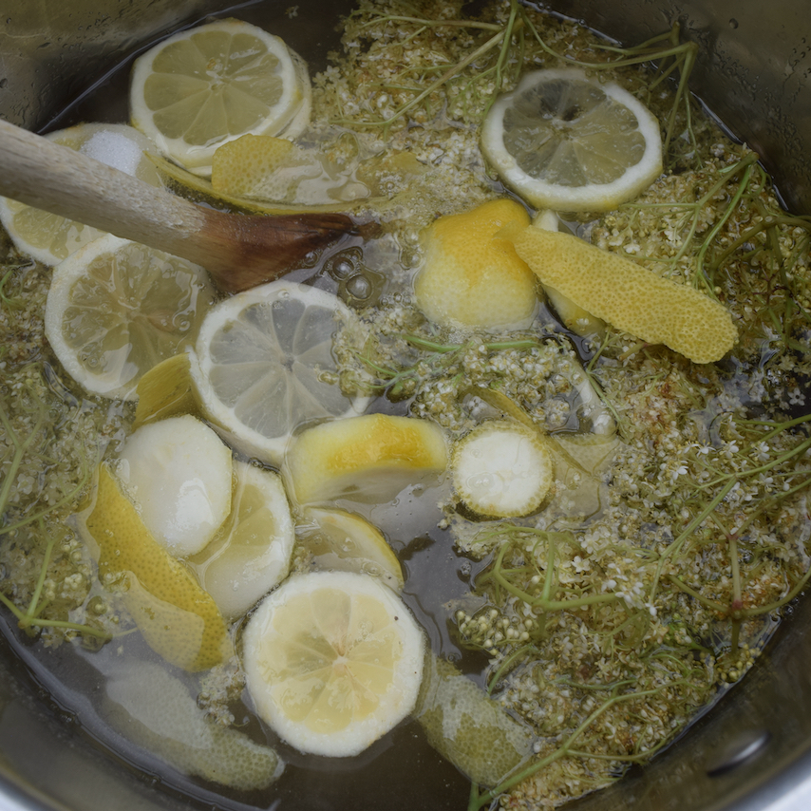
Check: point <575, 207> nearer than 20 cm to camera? No
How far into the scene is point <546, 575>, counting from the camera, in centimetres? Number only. 26.1
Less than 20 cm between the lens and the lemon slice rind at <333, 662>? No
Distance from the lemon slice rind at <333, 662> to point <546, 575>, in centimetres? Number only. 6.7
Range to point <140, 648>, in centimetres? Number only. 27.3
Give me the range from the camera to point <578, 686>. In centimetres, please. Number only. 26.4
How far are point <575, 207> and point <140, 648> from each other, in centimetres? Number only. 20.2
